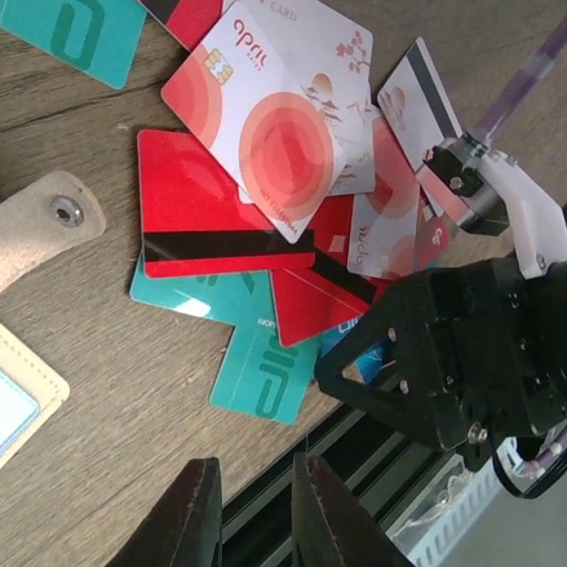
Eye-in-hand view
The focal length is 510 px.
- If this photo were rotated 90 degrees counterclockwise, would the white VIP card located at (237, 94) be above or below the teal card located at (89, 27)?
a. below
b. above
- b
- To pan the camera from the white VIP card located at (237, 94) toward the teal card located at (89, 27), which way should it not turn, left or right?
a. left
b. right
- b
